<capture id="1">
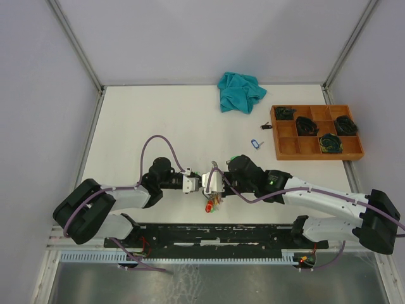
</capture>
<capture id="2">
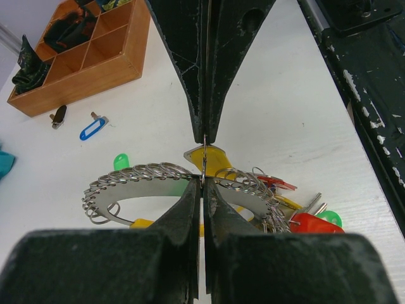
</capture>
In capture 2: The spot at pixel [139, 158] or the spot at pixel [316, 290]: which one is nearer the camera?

The spot at pixel [316, 290] is nearer the lens.

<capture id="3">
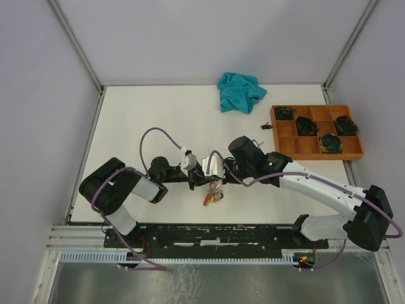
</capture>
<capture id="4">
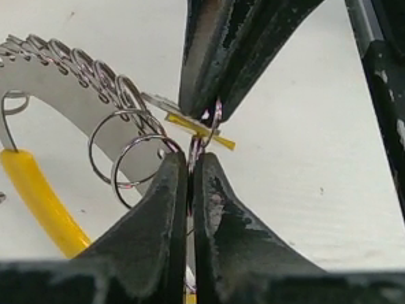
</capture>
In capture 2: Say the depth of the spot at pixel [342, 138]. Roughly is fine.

238 mm or so.

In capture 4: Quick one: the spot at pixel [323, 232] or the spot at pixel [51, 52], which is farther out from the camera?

The spot at pixel [323, 232], I'd say.

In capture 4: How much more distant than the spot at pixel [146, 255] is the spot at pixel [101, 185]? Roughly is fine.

203 mm more distance.

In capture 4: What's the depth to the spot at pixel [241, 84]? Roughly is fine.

129 mm.

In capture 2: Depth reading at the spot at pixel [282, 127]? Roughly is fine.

The camera is 268 mm from the spot at pixel [282, 127].

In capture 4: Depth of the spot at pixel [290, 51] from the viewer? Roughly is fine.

I'd say 371 mm.

